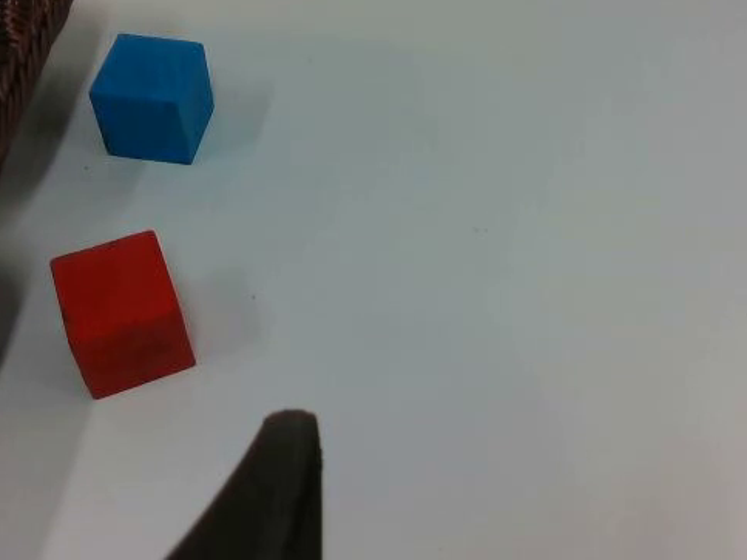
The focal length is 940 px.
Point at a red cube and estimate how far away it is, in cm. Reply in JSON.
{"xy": [121, 313], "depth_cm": 40.1}
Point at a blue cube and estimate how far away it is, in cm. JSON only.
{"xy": [152, 97], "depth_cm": 48.9}
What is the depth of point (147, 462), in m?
0.409
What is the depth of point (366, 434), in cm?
41.5
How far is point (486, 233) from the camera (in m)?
0.487
